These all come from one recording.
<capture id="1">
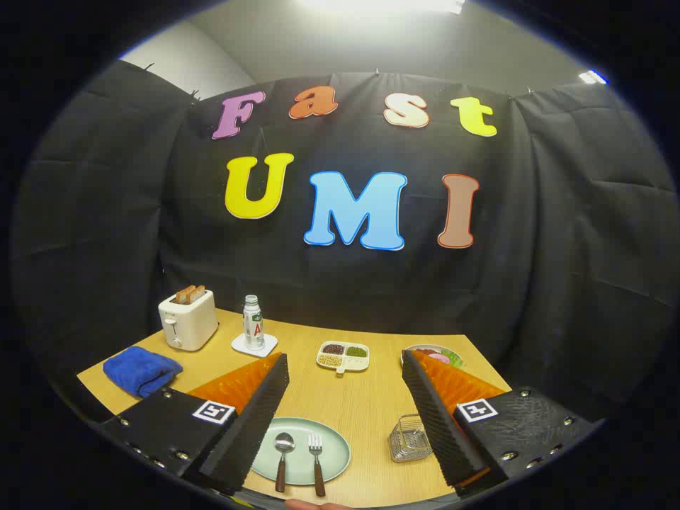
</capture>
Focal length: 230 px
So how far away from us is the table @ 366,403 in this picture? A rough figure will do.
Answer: Approximately 441 mm
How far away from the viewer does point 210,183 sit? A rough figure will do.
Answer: Approximately 928 mm
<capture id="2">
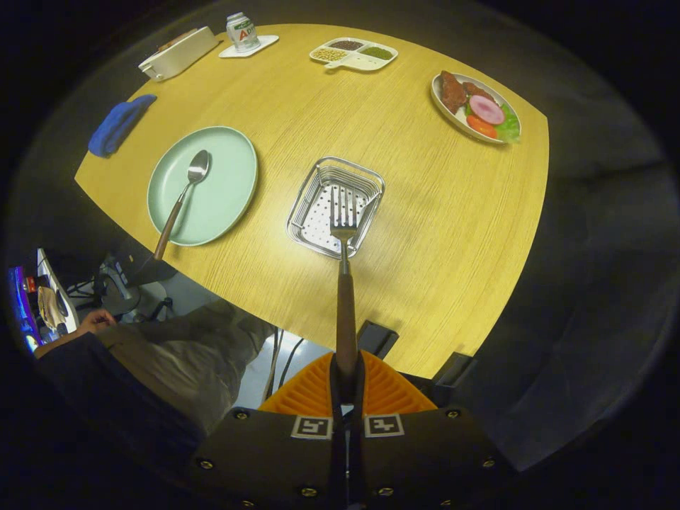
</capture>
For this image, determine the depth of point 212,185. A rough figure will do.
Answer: Approximately 312 mm
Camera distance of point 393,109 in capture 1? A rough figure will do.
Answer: Approximately 756 mm
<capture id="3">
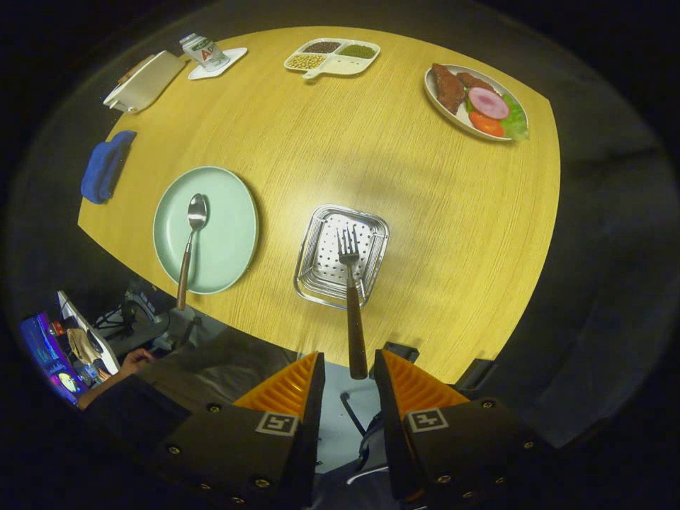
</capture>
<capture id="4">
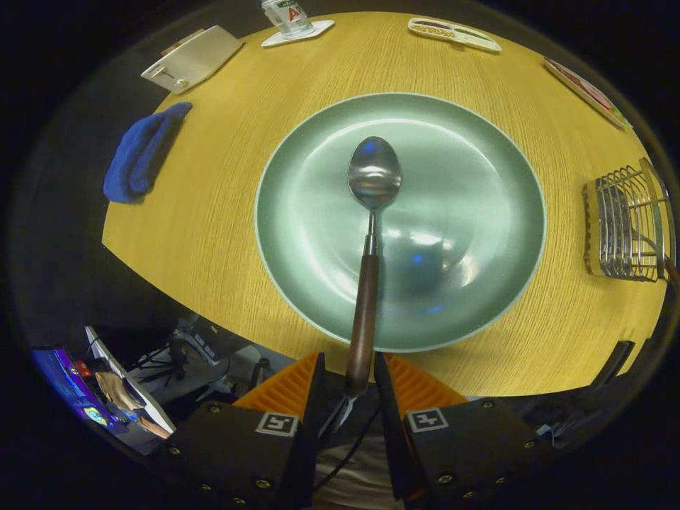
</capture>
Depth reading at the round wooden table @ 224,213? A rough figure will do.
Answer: Approximately 213 mm
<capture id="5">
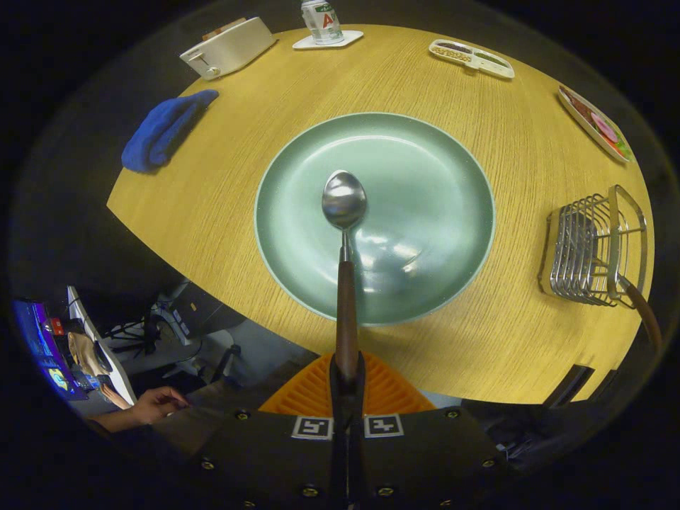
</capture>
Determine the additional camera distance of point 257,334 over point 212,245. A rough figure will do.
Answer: Approximately 854 mm
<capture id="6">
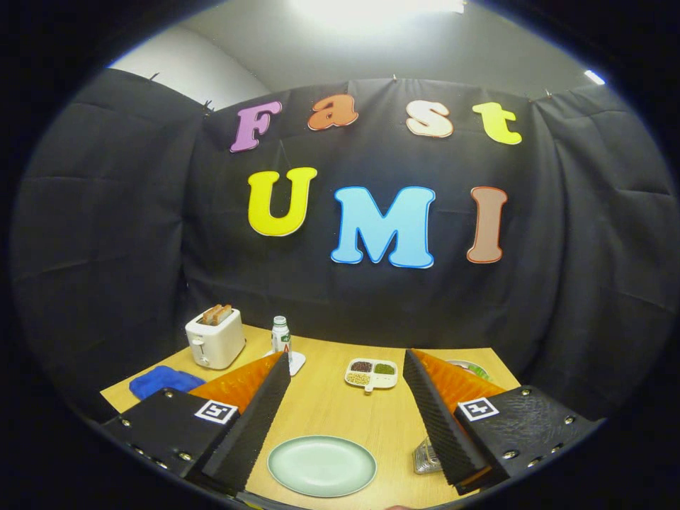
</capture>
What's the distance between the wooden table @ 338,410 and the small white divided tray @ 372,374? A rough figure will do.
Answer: Approximately 189 mm
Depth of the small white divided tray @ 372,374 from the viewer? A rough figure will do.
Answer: Approximately 619 mm
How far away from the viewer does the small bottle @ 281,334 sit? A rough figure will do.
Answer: Approximately 634 mm
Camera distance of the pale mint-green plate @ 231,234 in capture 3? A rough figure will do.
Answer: Approximately 321 mm
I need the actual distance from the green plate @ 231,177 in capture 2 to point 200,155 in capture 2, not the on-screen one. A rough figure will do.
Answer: Approximately 82 mm
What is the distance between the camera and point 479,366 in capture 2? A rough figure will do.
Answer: Approximately 321 mm
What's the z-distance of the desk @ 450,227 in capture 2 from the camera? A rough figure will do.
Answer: Approximately 323 mm
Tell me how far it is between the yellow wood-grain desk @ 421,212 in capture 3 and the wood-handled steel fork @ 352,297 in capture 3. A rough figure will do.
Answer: Approximately 176 mm
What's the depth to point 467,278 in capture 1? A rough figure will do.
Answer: Approximately 772 mm
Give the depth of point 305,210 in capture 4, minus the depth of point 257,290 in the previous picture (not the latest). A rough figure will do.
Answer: -46 mm
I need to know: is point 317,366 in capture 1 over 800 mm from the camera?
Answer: No
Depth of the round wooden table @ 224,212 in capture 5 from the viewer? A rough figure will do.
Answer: Approximately 245 mm
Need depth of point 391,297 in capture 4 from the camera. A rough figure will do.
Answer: Approximately 161 mm
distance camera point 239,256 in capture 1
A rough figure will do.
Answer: Approximately 918 mm
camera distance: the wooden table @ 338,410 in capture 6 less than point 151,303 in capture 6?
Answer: Yes
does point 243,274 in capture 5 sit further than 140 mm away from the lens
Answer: Yes
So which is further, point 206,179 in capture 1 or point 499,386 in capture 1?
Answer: Point 206,179 in capture 1
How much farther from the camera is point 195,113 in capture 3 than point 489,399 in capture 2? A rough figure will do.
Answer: 40 mm
